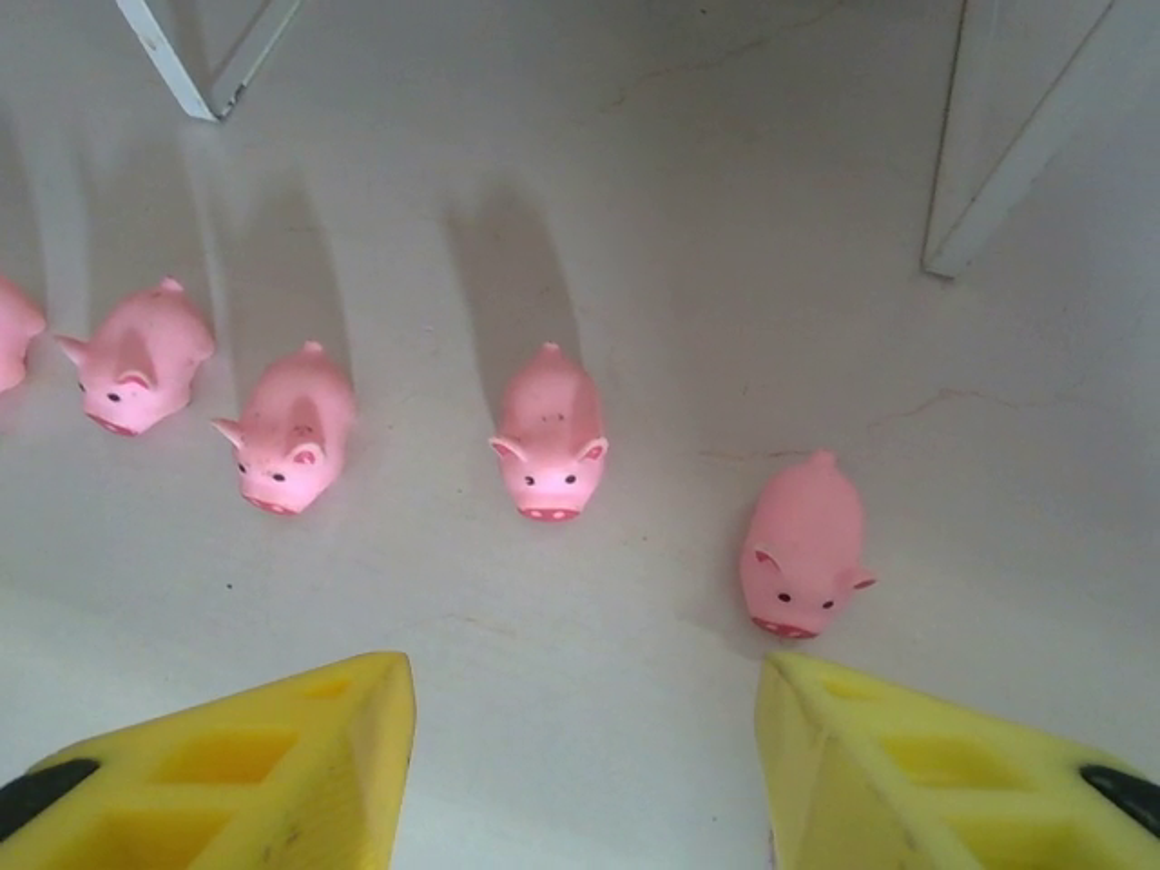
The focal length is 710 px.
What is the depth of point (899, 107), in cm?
27.4
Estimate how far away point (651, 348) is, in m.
0.236
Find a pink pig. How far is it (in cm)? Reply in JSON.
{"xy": [550, 443], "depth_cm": 19.6}
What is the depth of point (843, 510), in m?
0.189
